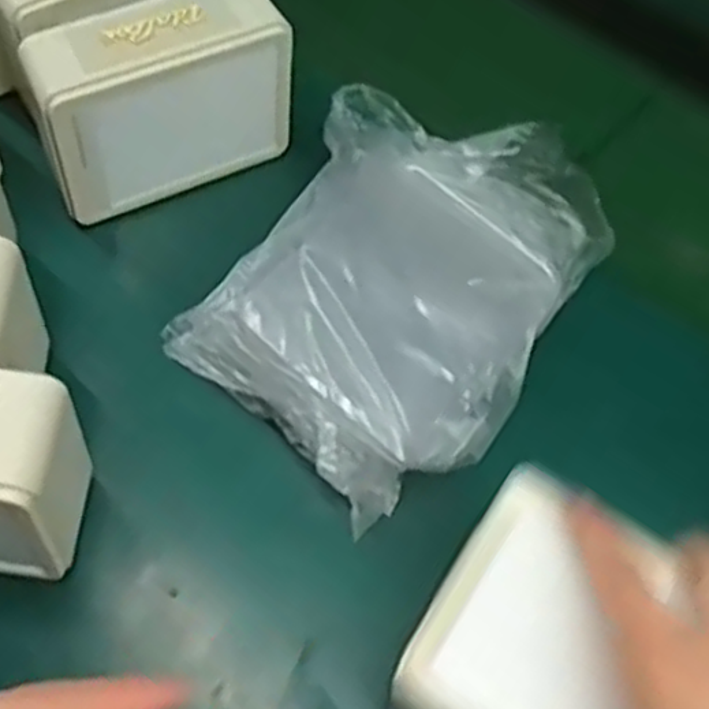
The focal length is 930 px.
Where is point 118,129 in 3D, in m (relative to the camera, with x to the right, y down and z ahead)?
(-0.123, -0.117, 0.464)

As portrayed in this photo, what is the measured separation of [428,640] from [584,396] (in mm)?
318

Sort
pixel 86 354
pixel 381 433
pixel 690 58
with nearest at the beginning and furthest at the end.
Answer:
pixel 381 433 < pixel 86 354 < pixel 690 58

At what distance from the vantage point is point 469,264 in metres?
0.469

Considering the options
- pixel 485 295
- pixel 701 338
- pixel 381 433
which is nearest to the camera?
pixel 381 433

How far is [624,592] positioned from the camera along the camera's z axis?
1.160 ft

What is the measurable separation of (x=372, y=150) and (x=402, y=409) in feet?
0.543

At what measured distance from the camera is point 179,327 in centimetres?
47.6

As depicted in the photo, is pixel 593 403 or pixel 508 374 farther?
pixel 593 403

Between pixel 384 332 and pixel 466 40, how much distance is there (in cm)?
43.5

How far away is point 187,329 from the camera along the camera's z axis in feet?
1.549

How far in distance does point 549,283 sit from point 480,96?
38.1 cm

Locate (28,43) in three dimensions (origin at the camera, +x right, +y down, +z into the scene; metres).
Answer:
(-0.167, -0.159, 0.447)

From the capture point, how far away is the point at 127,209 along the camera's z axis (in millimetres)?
520

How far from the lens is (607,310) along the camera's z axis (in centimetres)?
65.2

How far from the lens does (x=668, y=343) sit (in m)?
0.649

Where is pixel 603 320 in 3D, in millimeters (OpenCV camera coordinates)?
(169, -25, 652)

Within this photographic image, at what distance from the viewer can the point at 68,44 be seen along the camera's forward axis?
17.43 inches

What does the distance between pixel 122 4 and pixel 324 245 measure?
170 millimetres

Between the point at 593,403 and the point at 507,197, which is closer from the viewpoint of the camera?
the point at 507,197

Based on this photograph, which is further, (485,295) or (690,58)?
(690,58)

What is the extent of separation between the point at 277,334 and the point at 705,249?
34.8cm

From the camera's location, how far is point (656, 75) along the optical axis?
835 mm
